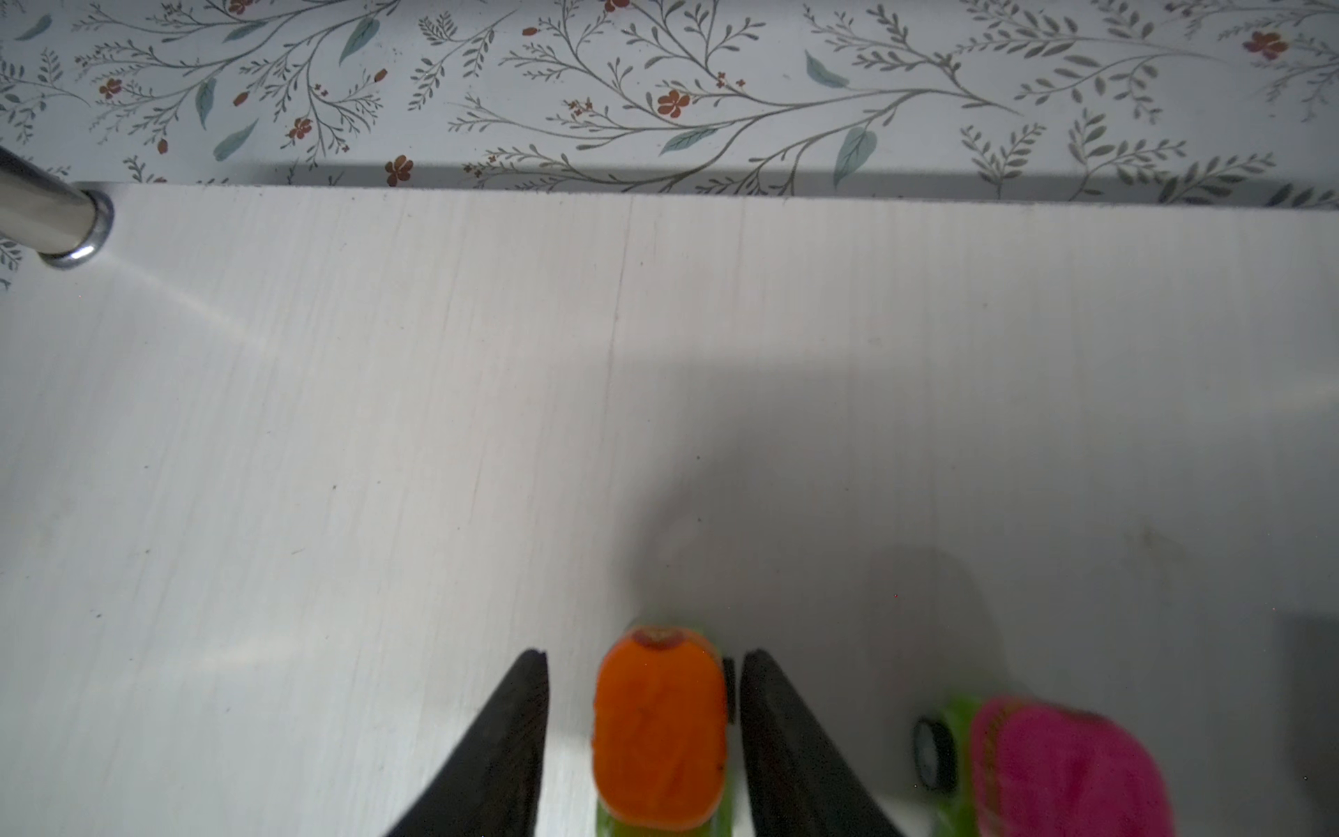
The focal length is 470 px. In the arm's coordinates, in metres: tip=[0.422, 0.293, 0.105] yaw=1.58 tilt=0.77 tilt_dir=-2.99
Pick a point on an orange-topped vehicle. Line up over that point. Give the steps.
Orange-topped vehicle: pixel (660, 731)
Going straight down, the gripper lands at: (640, 675)
Gap right in the image ≈ 0.005 m
Gap up in the image ≈ -0.007 m
Image right, in the arm's axes = (cos(yaw), sin(yaw)) = (cos(1.58), sin(1.58)) = (-0.009, 1.000)
Image up, in the arm's axes = (-sin(yaw), cos(yaw)) = (-1.000, -0.009)
Move = gap right * image right + gap up * image up = 0.005 * (-0.009, 1.000) + (-0.007) * (-1.000, -0.009) = (0.007, 0.005) m
Target = tip + move = (0.422, 0.293) + (0.007, 0.005) = (0.429, 0.298) m
Length of the move = sqrt(0.007^2 + 0.005^2) = 0.009 m
Lined up to begin with (within 0.02 m)? 0.009 < 0.02, so yes
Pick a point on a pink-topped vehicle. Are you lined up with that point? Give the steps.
Pink-topped vehicle: pixel (1057, 768)
Going straight down, the gripper lands at: (640, 675)
Gap right in the image ≈ 0.071 m
Gap up in the image ≈ -0.011 m
Image right, in the arm's axes = (cos(yaw), sin(yaw)) = (cos(1.58), sin(1.58)) = (-0.009, 1.000)
Image up, in the arm's axes = (-sin(yaw), cos(yaw)) = (-1.000, -0.009)
Move = gap right * image right + gap up * image up = 0.071 * (-0.009, 1.000) + (-0.011) * (-1.000, -0.009) = (0.010, 0.071) m
Target = tip + move = (0.422, 0.293) + (0.010, 0.071) = (0.432, 0.364) m
Length of the move = sqrt(0.010^2 + 0.071^2) = 0.072 m
Lined up (within 0.02 m)? 0.072 >= 0.02, so no
